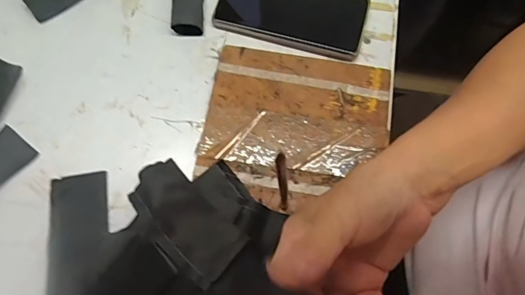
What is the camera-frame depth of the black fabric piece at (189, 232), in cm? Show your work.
Edges: (140, 172), (235, 257)
Actual size parallel to the image plane: about 11.0 cm
Size in pixels = sqrt((235 - 140)^2 + (257 - 172)^2) = 127 px
Focal length: about 410 px
Depth = focal length * actual size / size in pixels = 410 * 11.0 / 127 = 35.5 cm
